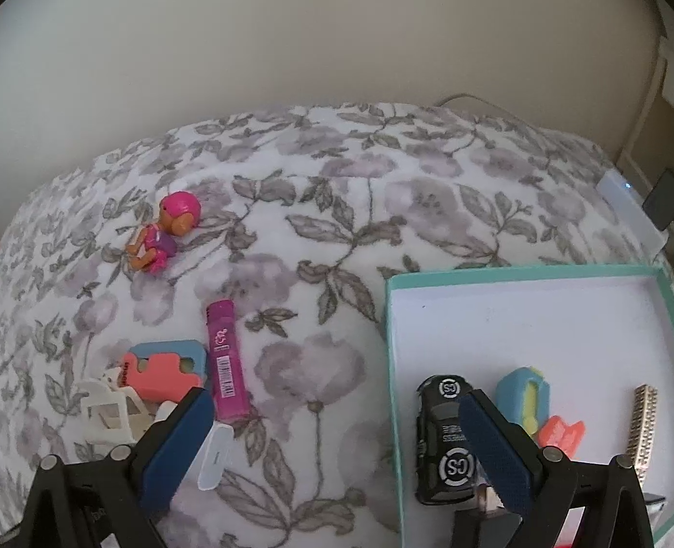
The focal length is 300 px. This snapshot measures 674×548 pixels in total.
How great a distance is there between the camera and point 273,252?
8.97 inches

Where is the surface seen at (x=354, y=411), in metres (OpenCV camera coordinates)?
(0.010, 0.079, 0.160)

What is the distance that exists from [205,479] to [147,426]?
6.6 cm

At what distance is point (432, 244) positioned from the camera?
0.724ft

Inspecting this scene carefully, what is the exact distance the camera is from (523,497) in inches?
1.95

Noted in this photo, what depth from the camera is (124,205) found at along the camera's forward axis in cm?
29.9

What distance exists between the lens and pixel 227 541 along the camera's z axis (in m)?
0.115

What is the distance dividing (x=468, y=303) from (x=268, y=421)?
0.149 metres

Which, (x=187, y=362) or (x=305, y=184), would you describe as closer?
(x=187, y=362)

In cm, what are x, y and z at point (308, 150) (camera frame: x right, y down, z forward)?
(-3.0, -13.3, 30.1)

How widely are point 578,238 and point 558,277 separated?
92mm

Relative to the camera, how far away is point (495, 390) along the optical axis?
15.5 cm

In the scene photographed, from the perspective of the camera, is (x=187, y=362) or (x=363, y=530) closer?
(x=363, y=530)

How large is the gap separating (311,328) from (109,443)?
16.4cm

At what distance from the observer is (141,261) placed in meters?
0.218

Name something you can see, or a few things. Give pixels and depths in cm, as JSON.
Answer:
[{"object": "box", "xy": [522, 275], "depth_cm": 17.3}]

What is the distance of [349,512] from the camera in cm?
12.6

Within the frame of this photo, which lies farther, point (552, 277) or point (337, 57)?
point (337, 57)
